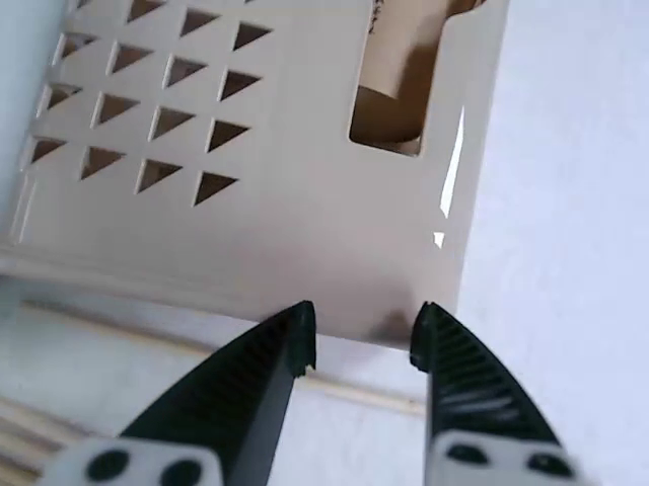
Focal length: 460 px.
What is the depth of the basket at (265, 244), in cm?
14.8
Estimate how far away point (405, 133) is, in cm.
16.2
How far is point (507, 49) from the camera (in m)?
0.21
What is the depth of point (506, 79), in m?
0.20
